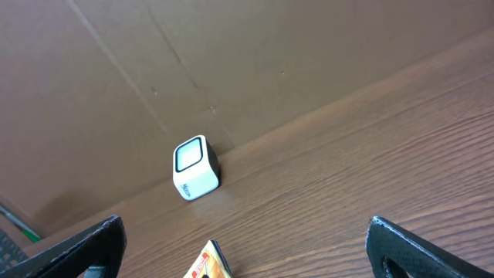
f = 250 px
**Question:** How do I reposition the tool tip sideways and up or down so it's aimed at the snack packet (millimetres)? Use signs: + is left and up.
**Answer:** [38, -167]

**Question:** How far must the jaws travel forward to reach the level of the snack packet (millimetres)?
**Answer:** 115

